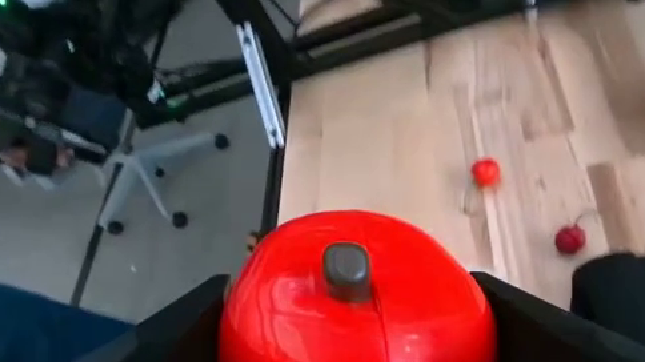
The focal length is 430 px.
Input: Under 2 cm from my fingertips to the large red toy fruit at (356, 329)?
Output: no
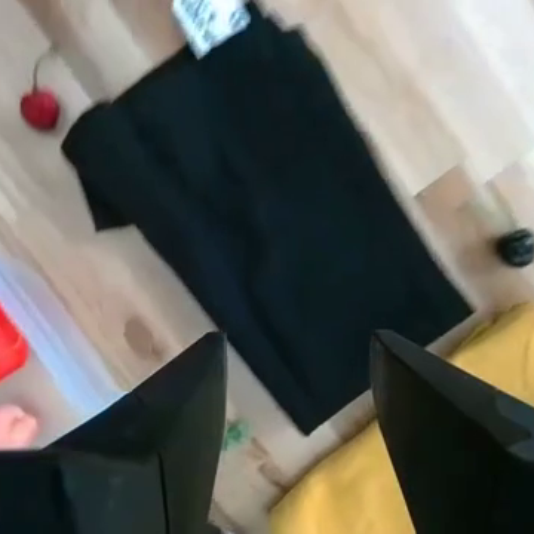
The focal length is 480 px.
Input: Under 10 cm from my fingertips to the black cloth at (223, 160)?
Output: no
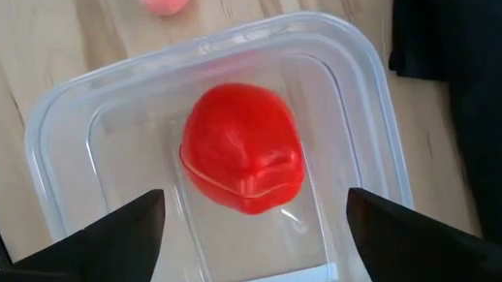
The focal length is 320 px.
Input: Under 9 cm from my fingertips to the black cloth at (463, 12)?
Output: no
